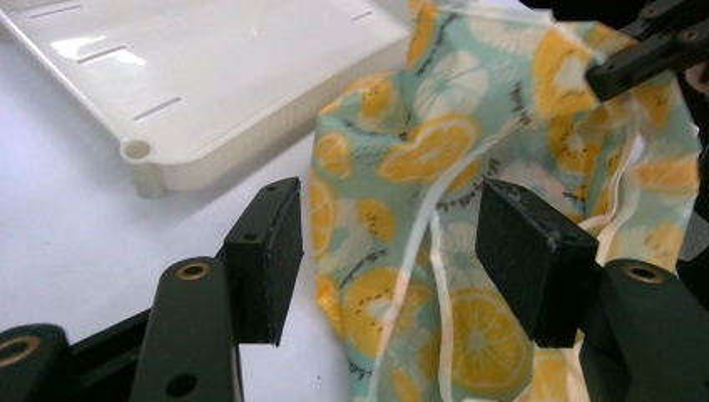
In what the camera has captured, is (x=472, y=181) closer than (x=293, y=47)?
Yes

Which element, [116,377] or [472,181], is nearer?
[116,377]

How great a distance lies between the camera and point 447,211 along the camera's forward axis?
20.1cm

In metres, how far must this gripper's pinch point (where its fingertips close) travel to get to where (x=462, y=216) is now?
0.10

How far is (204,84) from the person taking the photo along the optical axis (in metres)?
0.28

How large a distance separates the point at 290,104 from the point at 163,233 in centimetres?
11.2

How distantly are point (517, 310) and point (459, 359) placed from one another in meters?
0.12

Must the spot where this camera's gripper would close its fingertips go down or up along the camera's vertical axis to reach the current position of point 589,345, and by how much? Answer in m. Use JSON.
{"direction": "down", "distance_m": 0.022}

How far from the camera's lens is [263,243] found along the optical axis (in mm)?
74

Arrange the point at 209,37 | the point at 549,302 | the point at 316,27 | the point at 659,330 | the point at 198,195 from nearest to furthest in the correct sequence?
the point at 659,330, the point at 549,302, the point at 198,195, the point at 209,37, the point at 316,27

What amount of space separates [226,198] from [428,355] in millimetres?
153

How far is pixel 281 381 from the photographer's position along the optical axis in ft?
0.61

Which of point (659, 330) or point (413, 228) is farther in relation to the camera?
point (413, 228)

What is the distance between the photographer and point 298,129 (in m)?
0.28

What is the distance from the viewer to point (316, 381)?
192 mm

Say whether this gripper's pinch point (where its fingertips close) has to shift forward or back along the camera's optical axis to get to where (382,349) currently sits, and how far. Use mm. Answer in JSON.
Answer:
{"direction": "forward", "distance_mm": 68}

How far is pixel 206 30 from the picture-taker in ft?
1.01

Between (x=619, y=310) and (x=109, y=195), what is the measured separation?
244 millimetres

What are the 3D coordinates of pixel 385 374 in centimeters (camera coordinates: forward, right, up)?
(18.1, 1.6, -8.7)

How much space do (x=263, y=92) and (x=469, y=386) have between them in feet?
0.80

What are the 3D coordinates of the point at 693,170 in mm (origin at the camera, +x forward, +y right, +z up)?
(202, 191, 17)

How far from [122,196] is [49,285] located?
58mm

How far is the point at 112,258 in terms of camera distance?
19.6cm

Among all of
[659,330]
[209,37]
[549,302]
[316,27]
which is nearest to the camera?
[659,330]

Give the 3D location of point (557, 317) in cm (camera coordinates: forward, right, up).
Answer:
(7.6, 4.3, -2.5)

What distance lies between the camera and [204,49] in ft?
0.97

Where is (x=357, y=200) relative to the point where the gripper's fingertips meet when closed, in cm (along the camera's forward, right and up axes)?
(8.8, -0.8, 0.7)
